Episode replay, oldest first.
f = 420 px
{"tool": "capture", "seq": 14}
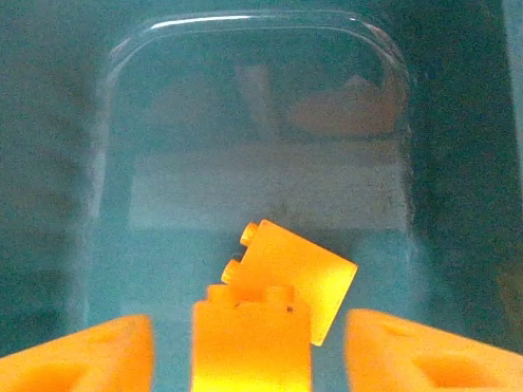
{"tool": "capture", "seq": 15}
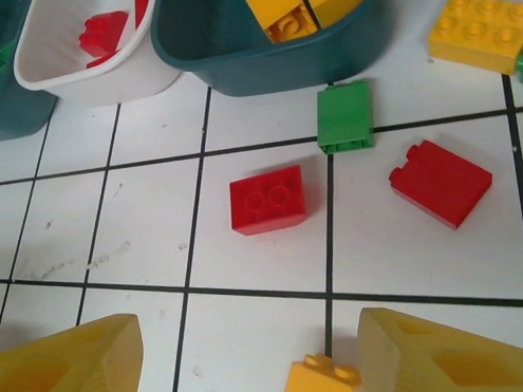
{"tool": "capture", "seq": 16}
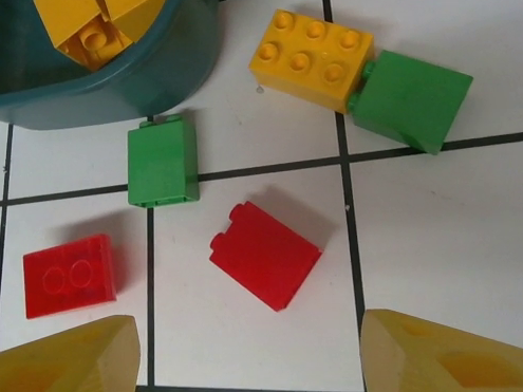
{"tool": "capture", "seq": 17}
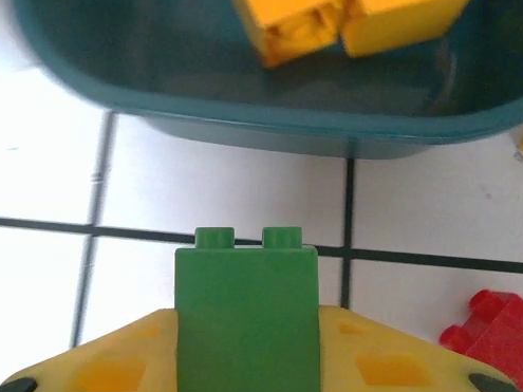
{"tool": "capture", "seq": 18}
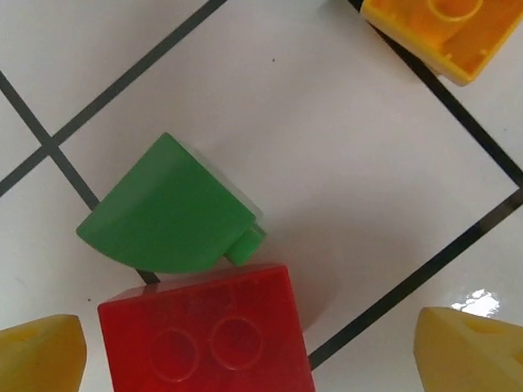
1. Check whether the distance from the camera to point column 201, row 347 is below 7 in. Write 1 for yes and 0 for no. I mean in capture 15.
0
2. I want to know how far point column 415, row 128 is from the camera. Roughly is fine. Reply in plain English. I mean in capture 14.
7 in, roughly.
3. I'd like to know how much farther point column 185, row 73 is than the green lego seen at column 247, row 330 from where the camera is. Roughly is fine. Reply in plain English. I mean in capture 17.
Close to 3 in.
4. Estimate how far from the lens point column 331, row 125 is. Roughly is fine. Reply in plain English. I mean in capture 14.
About 7 in from the camera.
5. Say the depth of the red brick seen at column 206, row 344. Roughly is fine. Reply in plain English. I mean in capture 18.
Somewhere near 4 in.
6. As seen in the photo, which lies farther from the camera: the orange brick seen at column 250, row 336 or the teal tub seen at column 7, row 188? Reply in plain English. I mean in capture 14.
The farther one is the teal tub.
